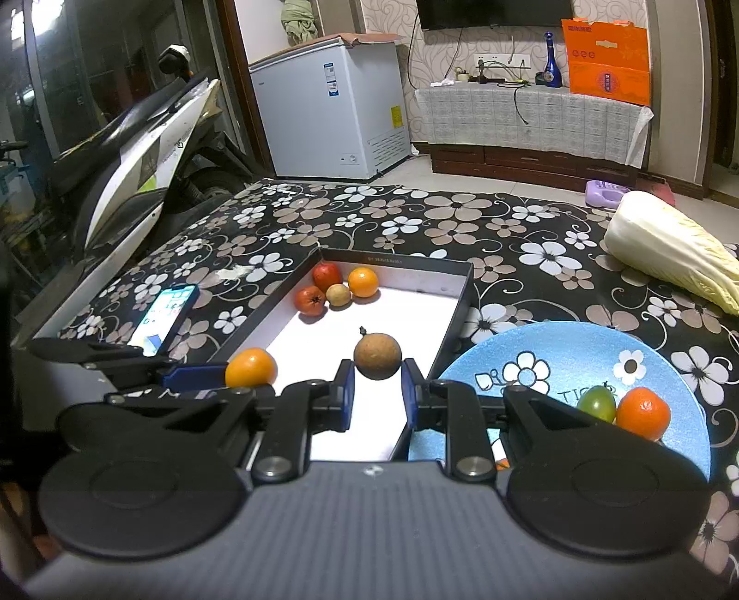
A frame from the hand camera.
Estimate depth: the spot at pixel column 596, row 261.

1.1 feet.

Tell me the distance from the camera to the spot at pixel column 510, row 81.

5.4 feet.

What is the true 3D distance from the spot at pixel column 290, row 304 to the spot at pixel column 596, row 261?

1.1 feet.

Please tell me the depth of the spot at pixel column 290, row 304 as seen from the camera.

1.1 feet.

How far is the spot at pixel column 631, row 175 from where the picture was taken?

4.1 feet.

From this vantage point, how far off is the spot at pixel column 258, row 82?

6.2 feet.

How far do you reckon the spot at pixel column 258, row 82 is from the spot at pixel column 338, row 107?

2.2 feet.

